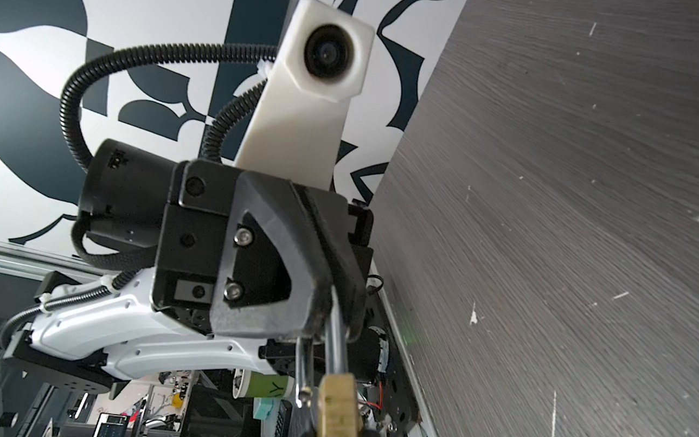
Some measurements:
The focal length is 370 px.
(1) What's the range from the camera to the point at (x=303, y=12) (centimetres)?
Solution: 15.0 centimetres
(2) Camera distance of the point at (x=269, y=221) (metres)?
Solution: 0.131 metres
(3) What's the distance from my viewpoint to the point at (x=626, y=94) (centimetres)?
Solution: 26.8 centimetres
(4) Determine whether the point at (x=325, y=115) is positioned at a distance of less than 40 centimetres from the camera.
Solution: Yes
